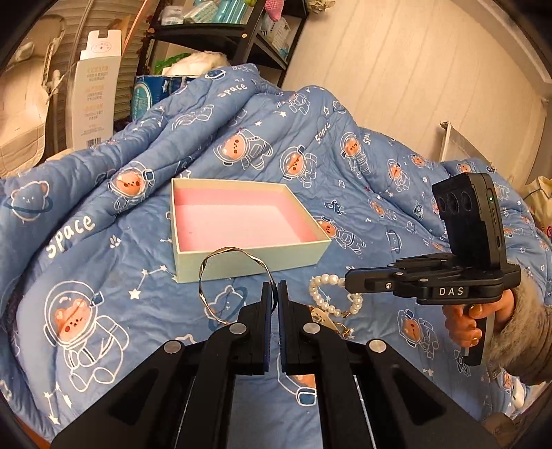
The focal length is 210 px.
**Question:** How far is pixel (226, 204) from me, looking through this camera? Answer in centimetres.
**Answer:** 35.3 centimeters

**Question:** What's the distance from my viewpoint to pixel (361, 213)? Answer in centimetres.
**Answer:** 51.4 centimeters

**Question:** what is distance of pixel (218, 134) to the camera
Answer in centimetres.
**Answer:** 41.2 centimeters

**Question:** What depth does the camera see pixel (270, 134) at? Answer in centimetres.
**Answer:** 38.2 centimeters

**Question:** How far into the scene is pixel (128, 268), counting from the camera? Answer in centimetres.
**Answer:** 19.0 centimeters

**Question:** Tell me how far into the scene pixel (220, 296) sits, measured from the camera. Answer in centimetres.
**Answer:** 22.0 centimeters

